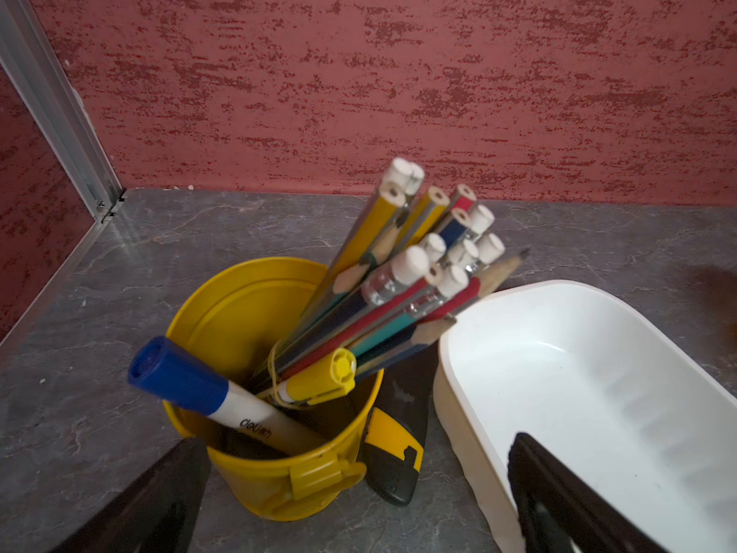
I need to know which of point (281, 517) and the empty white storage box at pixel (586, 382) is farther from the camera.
The farther one is the empty white storage box at pixel (586, 382).
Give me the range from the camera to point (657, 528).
About 20.2 centimetres from the camera.
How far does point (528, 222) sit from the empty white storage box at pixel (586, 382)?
That's roughly 21.1 centimetres.
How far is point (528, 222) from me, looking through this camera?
Roughly 41.3 centimetres from the viewpoint.
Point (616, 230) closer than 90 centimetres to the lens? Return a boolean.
True
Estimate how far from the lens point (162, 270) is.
It's about 29.5 centimetres away.
